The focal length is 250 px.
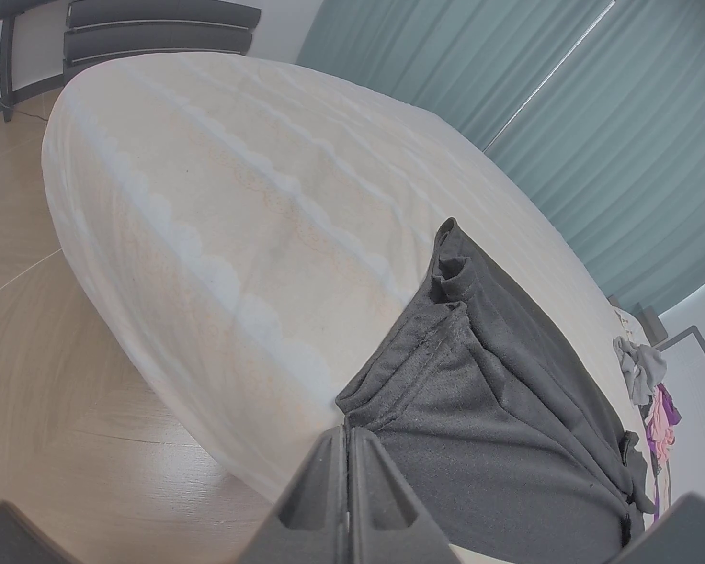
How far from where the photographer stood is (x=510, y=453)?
11.7 cm

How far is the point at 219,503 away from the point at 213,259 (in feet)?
1.49

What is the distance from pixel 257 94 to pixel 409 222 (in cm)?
22.7

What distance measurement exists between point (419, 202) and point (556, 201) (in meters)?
1.63

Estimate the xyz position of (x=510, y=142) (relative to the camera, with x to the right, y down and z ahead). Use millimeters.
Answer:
(957, -869, 1277)

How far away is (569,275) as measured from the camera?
53.2cm

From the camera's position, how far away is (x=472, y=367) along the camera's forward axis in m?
0.14

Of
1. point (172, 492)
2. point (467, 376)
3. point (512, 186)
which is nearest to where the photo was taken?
point (467, 376)

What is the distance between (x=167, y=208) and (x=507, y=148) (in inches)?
69.84

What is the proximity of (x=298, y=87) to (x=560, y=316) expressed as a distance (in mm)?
523

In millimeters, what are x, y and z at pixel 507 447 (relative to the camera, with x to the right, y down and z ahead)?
(97, 100, 118)

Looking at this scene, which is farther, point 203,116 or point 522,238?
point 522,238

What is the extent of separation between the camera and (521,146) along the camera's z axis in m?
1.25

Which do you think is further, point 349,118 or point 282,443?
point 349,118

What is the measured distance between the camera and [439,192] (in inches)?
11.97

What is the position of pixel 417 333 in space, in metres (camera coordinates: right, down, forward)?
(0.036, 0.028, 0.133)

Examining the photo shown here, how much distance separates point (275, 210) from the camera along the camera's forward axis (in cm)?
13.9

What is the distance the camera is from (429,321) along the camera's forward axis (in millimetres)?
141

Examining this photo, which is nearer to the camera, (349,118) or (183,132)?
(183,132)

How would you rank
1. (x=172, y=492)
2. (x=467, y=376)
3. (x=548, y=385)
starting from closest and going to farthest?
(x=467, y=376), (x=548, y=385), (x=172, y=492)

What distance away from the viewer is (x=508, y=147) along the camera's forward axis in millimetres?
1295

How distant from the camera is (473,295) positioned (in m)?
0.17

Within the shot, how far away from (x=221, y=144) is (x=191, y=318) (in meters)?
0.13
